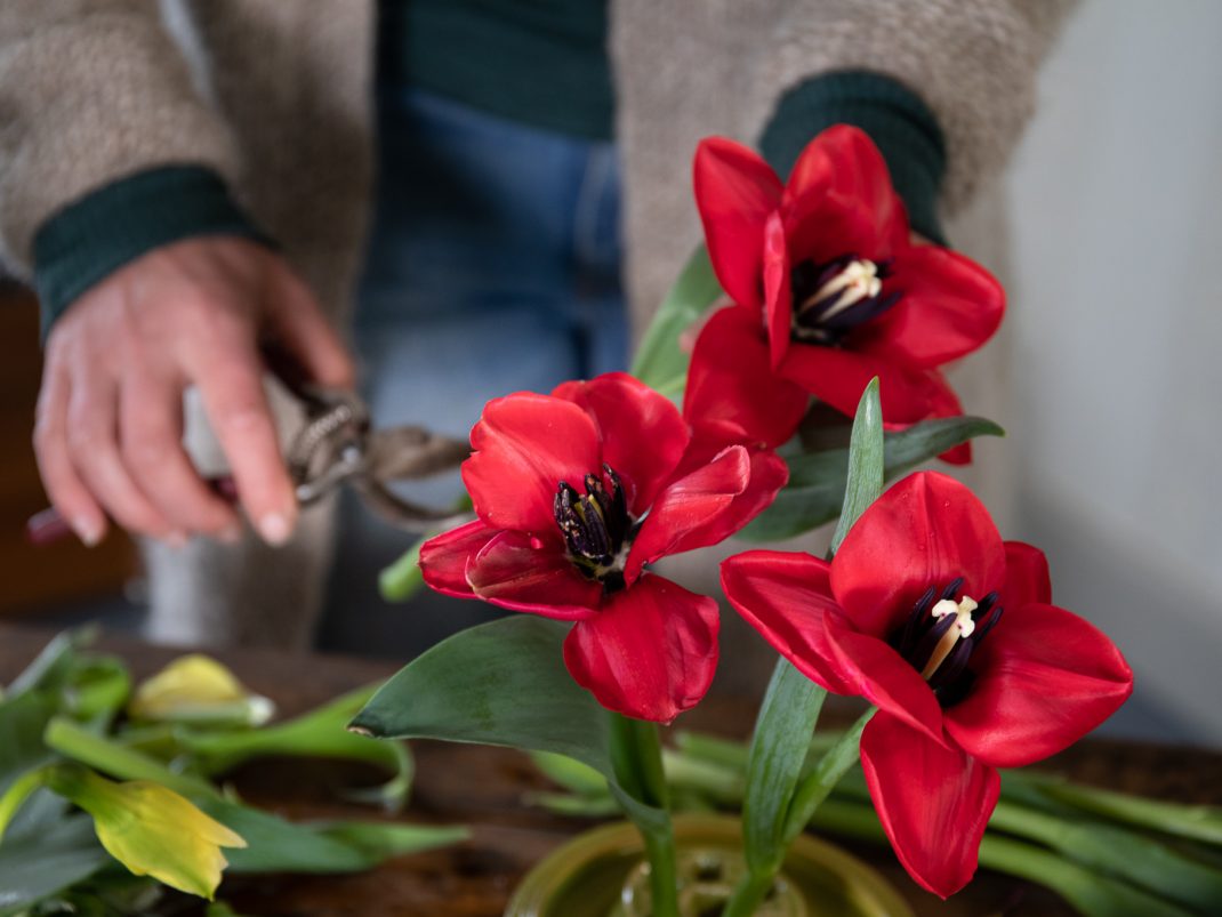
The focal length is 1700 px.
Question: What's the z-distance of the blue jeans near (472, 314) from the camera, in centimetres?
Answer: 93.9

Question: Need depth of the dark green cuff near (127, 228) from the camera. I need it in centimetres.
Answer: 70.9

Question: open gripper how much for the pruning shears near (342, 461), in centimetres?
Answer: 5.0

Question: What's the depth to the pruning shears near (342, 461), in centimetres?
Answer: 63.7

